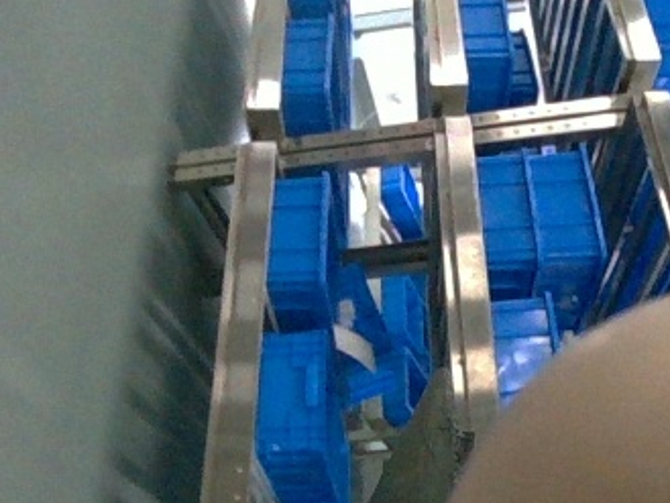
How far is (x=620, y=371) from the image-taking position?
76 mm

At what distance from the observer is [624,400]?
74 millimetres

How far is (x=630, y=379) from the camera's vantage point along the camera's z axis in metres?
0.075

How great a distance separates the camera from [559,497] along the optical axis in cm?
7.3

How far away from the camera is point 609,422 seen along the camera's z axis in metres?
0.074

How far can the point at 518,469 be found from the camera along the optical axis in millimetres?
79
